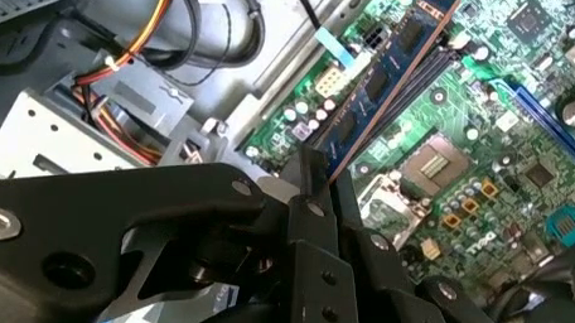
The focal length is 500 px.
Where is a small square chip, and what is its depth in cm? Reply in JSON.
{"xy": [528, 22], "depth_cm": 31.8}
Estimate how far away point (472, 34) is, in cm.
32.4
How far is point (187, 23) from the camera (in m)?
0.330
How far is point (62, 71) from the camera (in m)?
0.285
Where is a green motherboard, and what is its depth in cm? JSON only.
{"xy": [478, 189], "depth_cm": 38.2}
